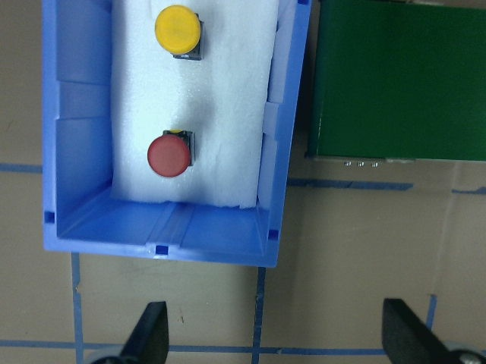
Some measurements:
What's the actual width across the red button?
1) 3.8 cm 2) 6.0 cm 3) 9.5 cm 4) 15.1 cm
1) 3.8 cm

